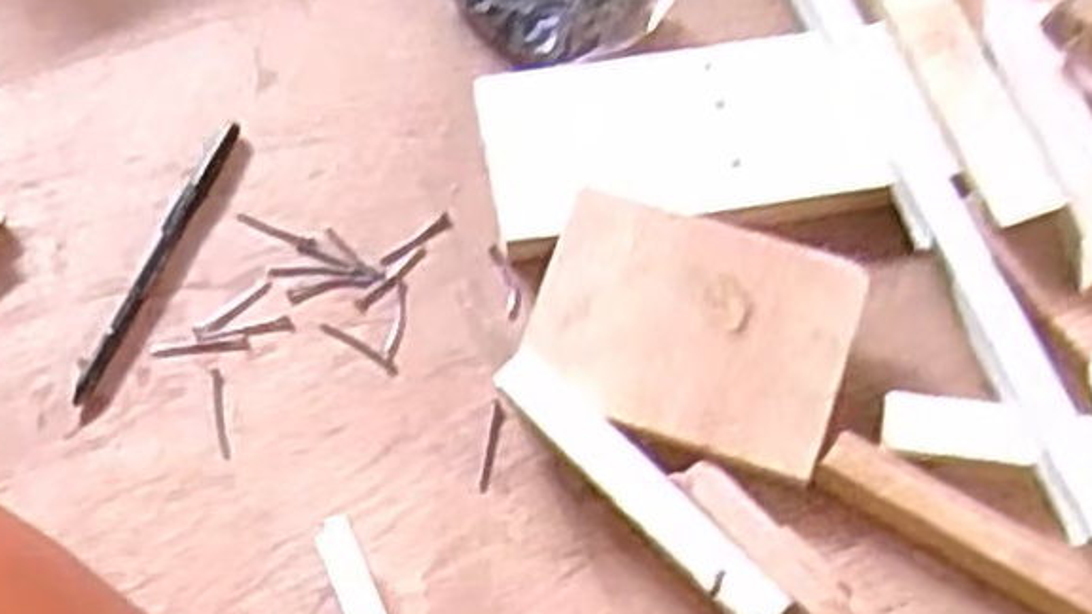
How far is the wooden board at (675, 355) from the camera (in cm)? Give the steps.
Opposite edges: (540, 287), (844, 379)
Actual size ≈ 12.9 cm
Apparent size = √((844 - 540)² + (379 - 287)²) = 318 px
Focal length ≈ 1350 px
Distance = focal length · actual size / apparent size = 1350 · 12.9 / 318 = 54.8 cm
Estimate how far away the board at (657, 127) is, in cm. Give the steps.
Opposite edges: (486, 168), (866, 113)
Actual size ≈ 17.0 cm
Apparent size = √((866 - 486)² + (168 - 113)²) = 384 px
Distance = focal length · actual size / apparent size = 1350 · 17.0 / 384 = 59.8 cm
